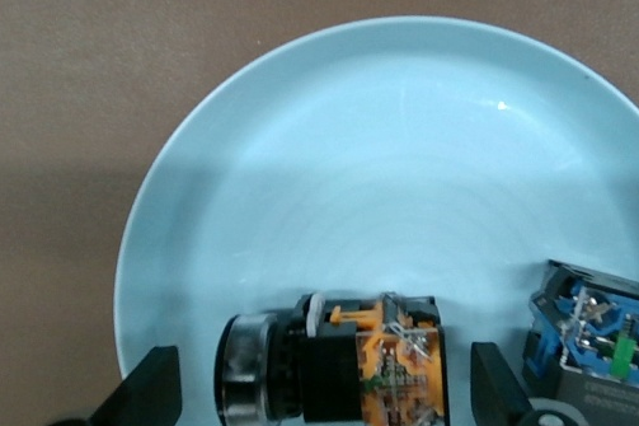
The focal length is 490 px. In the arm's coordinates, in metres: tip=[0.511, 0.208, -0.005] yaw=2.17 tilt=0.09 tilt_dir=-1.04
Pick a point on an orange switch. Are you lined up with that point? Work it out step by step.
Orange switch: at (337, 378)
Going straight down, the gripper lands at: (328, 354)
Offset right in the image ≈ 0.006 m
Offset up in the image ≈ 0.005 m, after correcting for the viewing angle (in raw pixels, the point is below the landing spot)
Image right, in the arm's axes = (cos(yaw), sin(yaw)) = (cos(2.17), sin(2.17)) = (-0.564, 0.826)
Image up, in the arm's axes = (-sin(yaw), cos(yaw)) = (-0.826, -0.564)
Move = offset right × image right + offset up × image up = 0.006 × (-0.564, 0.826) + 0.005 × (-0.826, -0.564) = (-0.008, 0.002) m
Goal = tip + move = (0.511, 0.208) + (-0.008, 0.002) = (0.503, 0.210) m
Distance to move = √((-0.008)² + 0.002²) = 0.008 m
Lined up (within 0.02 m)? 0.008 < 0.02, so yes
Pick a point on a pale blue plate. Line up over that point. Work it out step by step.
Pale blue plate: at (419, 130)
Going straight down, the gripper lands at: (328, 354)
Offset right in the image ≈ 0.031 m
Offset up in the image ≈ 0.073 m
Image right, in the arm's axes = (cos(yaw), sin(yaw)) = (cos(2.17), sin(2.17)) = (-0.564, 0.826)
Image up, in the arm's axes = (-sin(yaw), cos(yaw)) = (-0.826, -0.564)
Move = offset right × image right + offset up × image up = 0.031 × (-0.564, 0.826) + 0.073 × (-0.826, -0.564) = (-0.078, -0.016) m
Goal = tip + move = (0.511, 0.208) + (-0.078, -0.016) = (0.433, 0.192) m
Distance to move = √((-0.078)² + (-0.016)²) = 0.080 m
Lined up to begin with (within 0.02 m)? 0.080 ≥ 0.02, so no
